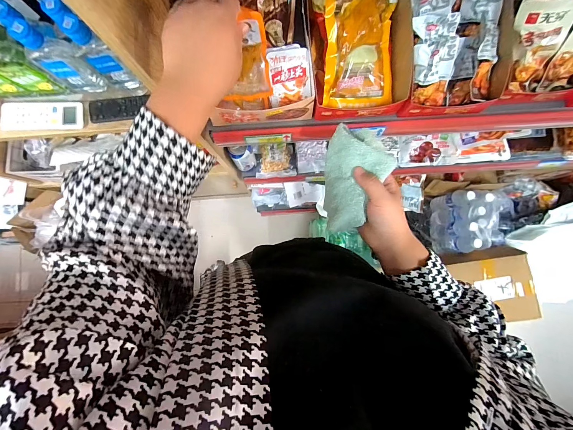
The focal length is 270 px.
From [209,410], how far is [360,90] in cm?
49.7

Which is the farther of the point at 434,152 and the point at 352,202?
the point at 434,152

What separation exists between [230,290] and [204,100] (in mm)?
196

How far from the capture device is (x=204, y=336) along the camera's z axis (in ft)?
0.666

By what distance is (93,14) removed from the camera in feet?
0.800

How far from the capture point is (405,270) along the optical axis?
13.89 inches

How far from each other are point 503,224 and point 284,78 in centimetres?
117.5

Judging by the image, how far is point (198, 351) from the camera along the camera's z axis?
19.1cm

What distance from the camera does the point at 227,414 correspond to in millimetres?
165

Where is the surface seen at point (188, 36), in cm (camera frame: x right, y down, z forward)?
(-9.8, -17.7, 26.6)

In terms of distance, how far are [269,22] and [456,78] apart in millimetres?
322

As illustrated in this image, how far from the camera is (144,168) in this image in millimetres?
265

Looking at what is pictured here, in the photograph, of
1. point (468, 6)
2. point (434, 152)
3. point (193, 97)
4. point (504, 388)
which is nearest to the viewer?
point (504, 388)

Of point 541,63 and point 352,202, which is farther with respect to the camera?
point 541,63

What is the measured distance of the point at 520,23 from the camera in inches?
15.59

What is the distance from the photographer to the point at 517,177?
1034 mm

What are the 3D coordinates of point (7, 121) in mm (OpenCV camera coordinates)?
(-475, -159, 457)

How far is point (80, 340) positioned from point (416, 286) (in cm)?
34.9

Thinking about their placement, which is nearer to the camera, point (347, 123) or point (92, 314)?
point (92, 314)

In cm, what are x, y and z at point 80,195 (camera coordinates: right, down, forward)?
(-19.1, -1.8, 24.8)

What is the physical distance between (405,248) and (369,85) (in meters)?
0.304

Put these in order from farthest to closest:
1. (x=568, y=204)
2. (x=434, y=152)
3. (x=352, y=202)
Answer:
(x=568, y=204) → (x=434, y=152) → (x=352, y=202)

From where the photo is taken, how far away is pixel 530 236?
1.091 meters
